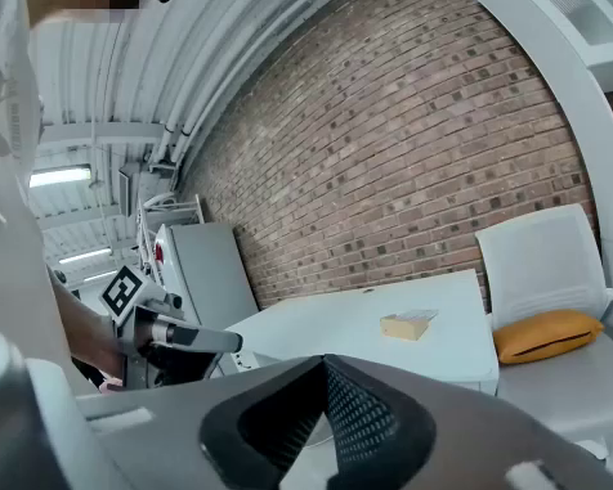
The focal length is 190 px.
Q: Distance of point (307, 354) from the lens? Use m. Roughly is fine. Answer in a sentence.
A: It's roughly 0.5 meters from the lens.
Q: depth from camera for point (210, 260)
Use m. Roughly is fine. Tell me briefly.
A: Looks like 1.4 meters.
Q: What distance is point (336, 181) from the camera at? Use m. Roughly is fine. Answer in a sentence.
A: That's 1.0 meters.
